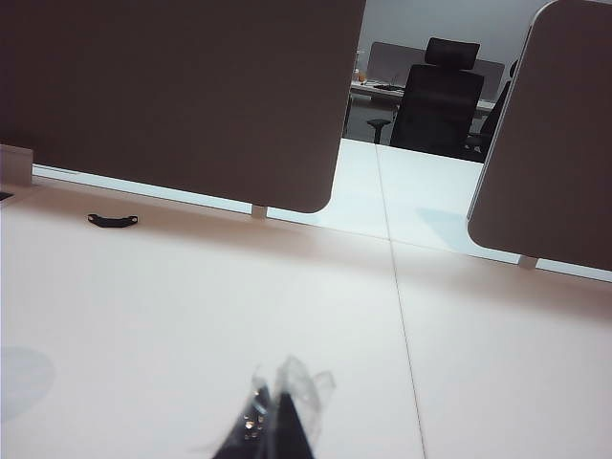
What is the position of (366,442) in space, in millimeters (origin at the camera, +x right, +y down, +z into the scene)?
(36, 147, 302)

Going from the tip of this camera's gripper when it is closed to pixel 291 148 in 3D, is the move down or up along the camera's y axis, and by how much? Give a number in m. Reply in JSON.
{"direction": "up", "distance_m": 0.147}

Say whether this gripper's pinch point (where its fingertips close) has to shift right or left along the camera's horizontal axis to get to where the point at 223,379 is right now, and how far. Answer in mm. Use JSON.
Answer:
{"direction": "left", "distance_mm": 61}

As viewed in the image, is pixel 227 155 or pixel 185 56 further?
pixel 227 155

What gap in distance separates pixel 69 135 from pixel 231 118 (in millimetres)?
225

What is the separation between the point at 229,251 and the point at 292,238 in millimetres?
98

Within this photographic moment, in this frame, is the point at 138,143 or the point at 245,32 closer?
the point at 245,32

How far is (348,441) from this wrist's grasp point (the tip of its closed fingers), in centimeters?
23.5

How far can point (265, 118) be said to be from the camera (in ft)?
1.836

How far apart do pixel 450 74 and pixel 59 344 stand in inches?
105.04

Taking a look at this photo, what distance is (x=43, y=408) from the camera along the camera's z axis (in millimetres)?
289

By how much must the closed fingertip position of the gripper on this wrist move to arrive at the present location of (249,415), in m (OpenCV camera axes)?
(-0.037, 0.093, 0.213)

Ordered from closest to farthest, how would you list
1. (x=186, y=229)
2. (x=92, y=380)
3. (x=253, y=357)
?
(x=92, y=380), (x=253, y=357), (x=186, y=229)

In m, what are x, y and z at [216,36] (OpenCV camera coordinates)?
(-0.117, -0.232, 0.522)

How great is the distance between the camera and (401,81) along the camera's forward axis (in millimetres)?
3830

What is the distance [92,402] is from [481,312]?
39.1 cm

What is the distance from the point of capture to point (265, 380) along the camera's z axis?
342 mm

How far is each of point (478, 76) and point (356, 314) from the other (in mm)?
2487

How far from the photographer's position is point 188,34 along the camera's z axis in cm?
52.3

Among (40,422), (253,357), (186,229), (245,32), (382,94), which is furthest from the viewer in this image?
(382,94)

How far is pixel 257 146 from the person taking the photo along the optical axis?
57.6cm

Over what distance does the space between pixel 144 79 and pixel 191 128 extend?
7.9cm

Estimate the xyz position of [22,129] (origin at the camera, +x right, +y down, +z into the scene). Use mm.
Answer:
(-393, -137, 588)

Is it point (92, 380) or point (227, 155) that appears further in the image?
point (227, 155)

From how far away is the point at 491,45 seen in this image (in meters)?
3.588

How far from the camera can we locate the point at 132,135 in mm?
581

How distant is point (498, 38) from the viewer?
3560 millimetres
